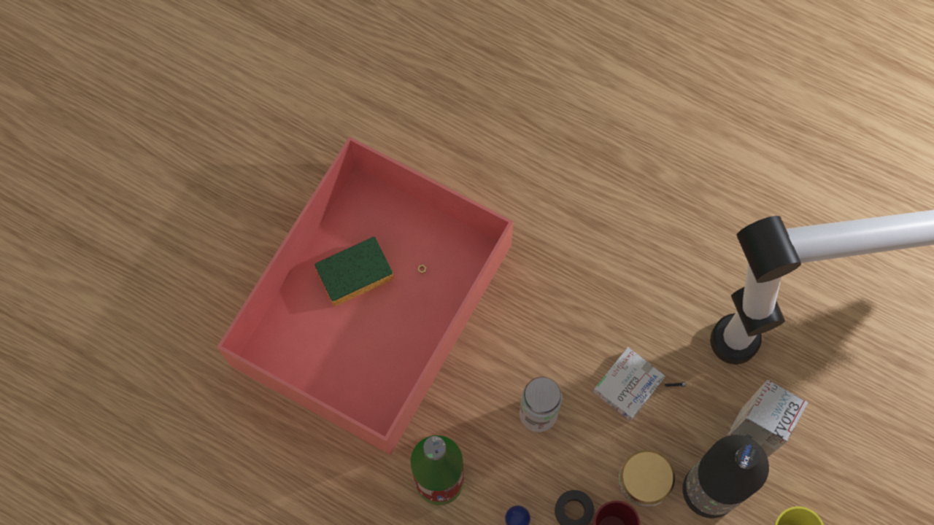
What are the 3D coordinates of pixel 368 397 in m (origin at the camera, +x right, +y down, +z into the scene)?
(-0.158, 0.216, 2.198)

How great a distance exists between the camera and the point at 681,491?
2.153m

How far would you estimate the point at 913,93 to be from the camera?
92.94 inches

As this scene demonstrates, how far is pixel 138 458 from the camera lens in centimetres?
217.2

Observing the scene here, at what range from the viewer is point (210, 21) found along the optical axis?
2.408 meters

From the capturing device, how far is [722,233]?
2284 mm

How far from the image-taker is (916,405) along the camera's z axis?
219.4 cm

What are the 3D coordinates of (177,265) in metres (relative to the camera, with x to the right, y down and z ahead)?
(-0.478, 0.004, 2.270)

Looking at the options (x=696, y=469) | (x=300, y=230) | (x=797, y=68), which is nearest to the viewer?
(x=696, y=469)

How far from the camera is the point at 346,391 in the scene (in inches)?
86.65

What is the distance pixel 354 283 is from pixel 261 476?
0.339 m

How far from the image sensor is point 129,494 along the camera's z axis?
2.155m

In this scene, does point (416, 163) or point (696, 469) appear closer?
point (696, 469)

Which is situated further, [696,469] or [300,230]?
[300,230]

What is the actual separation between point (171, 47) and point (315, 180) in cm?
35.9

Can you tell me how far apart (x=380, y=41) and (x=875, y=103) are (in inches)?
33.86

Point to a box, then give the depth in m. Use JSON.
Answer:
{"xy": [769, 417], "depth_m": 1.989}

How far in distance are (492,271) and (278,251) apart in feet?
1.131
